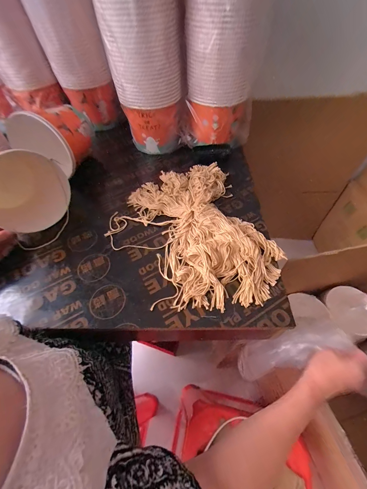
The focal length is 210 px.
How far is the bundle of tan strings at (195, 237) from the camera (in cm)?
44.9
